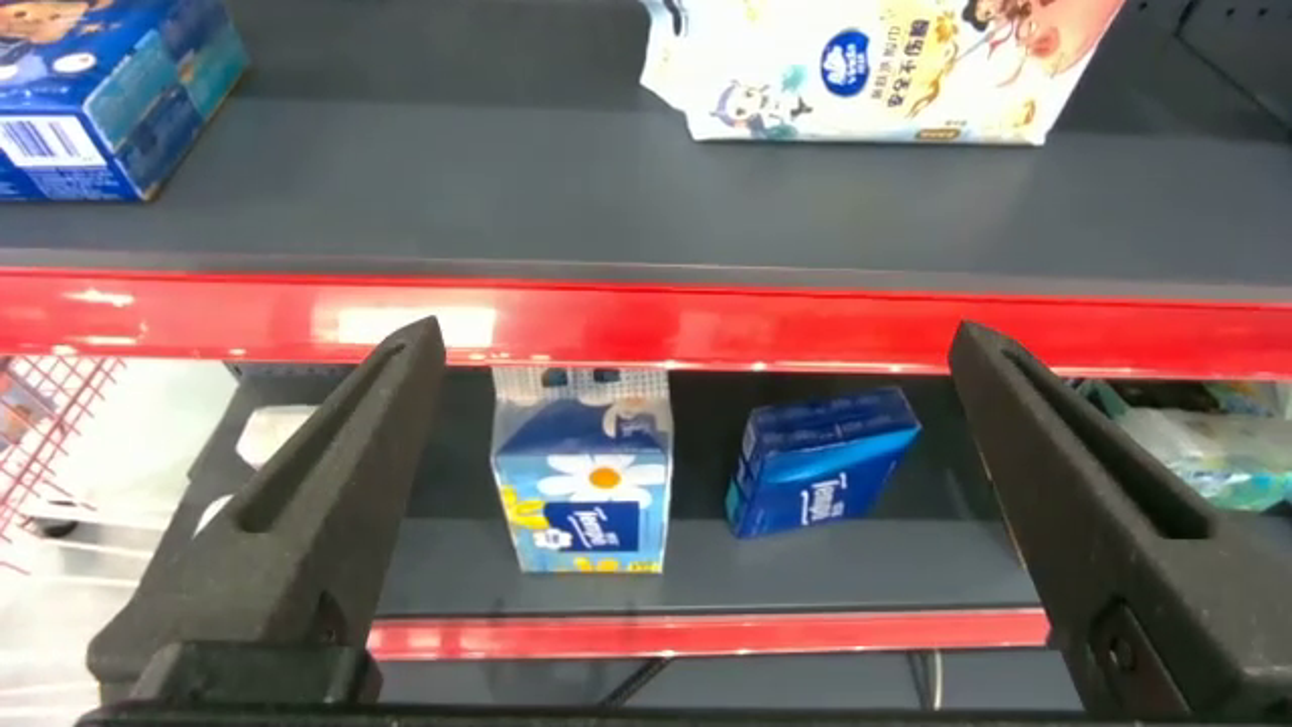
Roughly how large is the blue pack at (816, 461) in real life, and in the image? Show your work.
Physical size ≈ 15.9 cm
Opposite edges: (736, 475), (911, 446)
Apparent size = √((911 - 736)² + (475 - 446)²) = 177 px
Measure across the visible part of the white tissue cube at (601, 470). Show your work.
Physical size ≈ 13.5 cm
Opposite edges: (493, 470), (669, 470)
Apparent size = 669 - 493 = 176 px
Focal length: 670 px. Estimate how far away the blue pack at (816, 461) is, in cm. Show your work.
Distance from the camera = focal length × physical size / apparent size = 670 × 15.9 / 177 = 60.2 cm
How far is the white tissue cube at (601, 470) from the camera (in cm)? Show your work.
Distance from the camera = focal length × physical size / apparent size = 670 × 13.5 / 176 = 51.4 cm
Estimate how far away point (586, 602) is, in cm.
63.5
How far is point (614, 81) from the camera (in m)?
0.426
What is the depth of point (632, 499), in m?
0.544
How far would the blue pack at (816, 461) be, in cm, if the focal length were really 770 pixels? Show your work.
Distance from the camera = focal length × physical size / apparent size = 770 × 15.9 / 177 = 69.2 cm
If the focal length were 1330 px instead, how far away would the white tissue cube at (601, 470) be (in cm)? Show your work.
Distance from the camera = focal length × physical size / apparent size = 1330 × 13.5 / 176 = 102.0 cm
